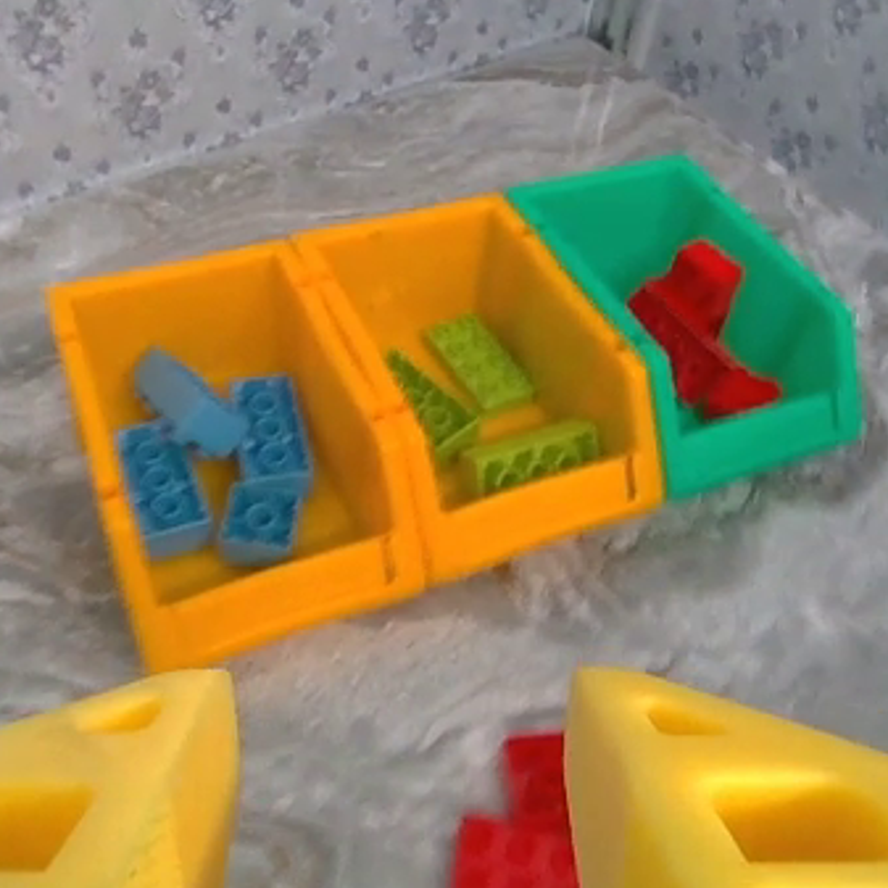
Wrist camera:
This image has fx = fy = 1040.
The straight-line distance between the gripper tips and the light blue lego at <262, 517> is 0.38 m.
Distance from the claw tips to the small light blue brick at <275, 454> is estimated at 0.40 m.
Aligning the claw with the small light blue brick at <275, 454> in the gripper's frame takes 0.06 m to the left and 0.19 m down.
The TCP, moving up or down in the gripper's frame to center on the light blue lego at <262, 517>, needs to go 0.20 m down.
